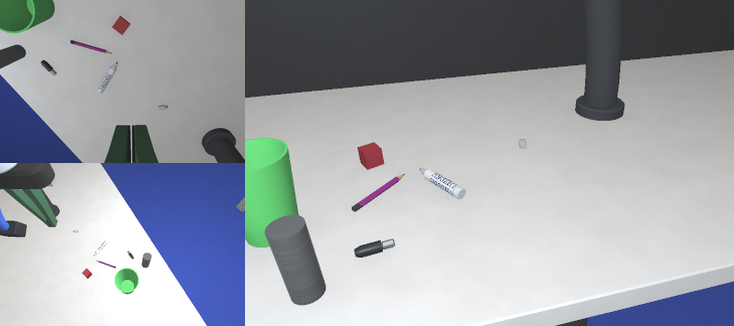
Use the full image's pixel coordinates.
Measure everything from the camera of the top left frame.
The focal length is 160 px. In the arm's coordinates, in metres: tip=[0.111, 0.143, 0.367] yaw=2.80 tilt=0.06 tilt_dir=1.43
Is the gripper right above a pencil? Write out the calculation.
Pencil: pixel (89, 47)
Spot straight below the gripper: (129, 42)
Error right in the image ~ -0.090 m
Error up in the image ~ -0.007 m
Image right, in the arm's axes = (cos(yaw), sin(yaw)) = (cos(2.80), sin(2.80)) = (-0.942, 0.335)
Image up, in the arm's axes = (-sin(yaw), cos(yaw)) = (-0.335, -0.942)
Move = error right * image right + error up * image up = -0.090 * (-0.942, 0.335) + (-0.007) * (-0.335, -0.942) = (0.087, -0.024) m
Target = tip + move = (0.111, 0.143) + (0.087, -0.024) = (0.198, 0.119) m
Length of the move = sqrt(0.087**2 + (-0.024)**2) = 0.090 m
Lined up (within 0.02 m)? 0.090 >= 0.02, so no
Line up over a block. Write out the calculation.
Block: pixel (121, 25)
Spot straight below the gripper: (129, 42)
Error right in the image ~ -0.016 m
Error up in the image ~ 0.040 m
Image right, in the arm's axes = (cos(yaw), sin(yaw)) = (cos(2.80), sin(2.80)) = (-0.942, 0.335)
Image up, in the arm's axes = (-sin(yaw), cos(yaw)) = (-0.335, -0.942)
Move = error right * image right + error up * image up = -0.016 * (-0.942, 0.335) + 0.040 * (-0.335, -0.942) = (0.002, -0.043) m
Target = tip + move = (0.111, 0.143) + (0.002, -0.043) = (0.113, 0.100) m
Length of the move = sqrt(0.002**2 + (-0.043)**2) = 0.043 m
Lined up before moving (within 0.02 m)? 0.043 >= 0.02, so no
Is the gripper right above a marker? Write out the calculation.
Marker: pixel (107, 78)
Spot straight below the gripper: (129, 42)
Error right in the image ~ -0.054 m
Error up in the image ~ -0.082 m
Image right, in the arm's axes = (cos(yaw), sin(yaw)) = (cos(2.80), sin(2.80)) = (-0.942, 0.335)
Image up, in the arm's axes = (-sin(yaw), cos(yaw)) = (-0.335, -0.942)
Move = error right * image right + error up * image up = -0.054 * (-0.942, 0.335) + (-0.082) * (-0.335, -0.942) = (0.078, 0.059) m
Target = tip + move = (0.111, 0.143) + (0.078, 0.059) = (0.189, 0.202) m
Length of the move = sqrt(0.078**2 + 0.059**2) = 0.098 m
Lined up (within 0.02 m)? 0.098 >= 0.02, so no
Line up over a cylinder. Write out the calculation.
Cylinder: pixel (5, 57)
Spot straight below the gripper: (129, 42)
Error right in the image ~ -0.241 m
Error up in the image ~ -0.012 m
Image right, in the arm's axes = (cos(yaw), sin(yaw)) = (cos(2.80), sin(2.80)) = (-0.942, 0.335)
Image up, in the arm's axes = (-sin(yaw), cos(yaw)) = (-0.335, -0.942)
Move = error right * image right + error up * image up = -0.241 * (-0.942, 0.335) + (-0.012) * (-0.335, -0.942) = (0.231, -0.069) m
Target = tip + move = (0.111, 0.143) + (0.231, -0.069) = (0.342, 0.074) m
Length of the move = sqrt(0.231**2 + (-0.069)**2) = 0.241 m
Lined up before moving (within 0.02 m)? 0.241 >= 0.02, so no
